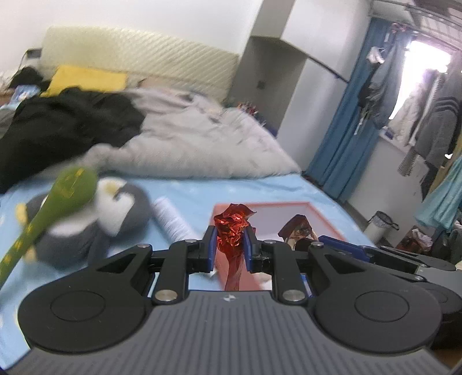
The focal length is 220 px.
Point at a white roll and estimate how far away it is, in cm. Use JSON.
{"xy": [170, 219], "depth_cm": 48.8}
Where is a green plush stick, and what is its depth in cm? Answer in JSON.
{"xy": [52, 208], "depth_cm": 29.1}
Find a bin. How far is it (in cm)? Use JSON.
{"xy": [380, 225], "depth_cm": 172.8}
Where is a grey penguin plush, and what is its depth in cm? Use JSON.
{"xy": [95, 222], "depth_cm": 36.8}
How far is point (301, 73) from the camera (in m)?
1.737
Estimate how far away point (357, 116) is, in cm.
198.4
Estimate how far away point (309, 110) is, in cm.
203.0
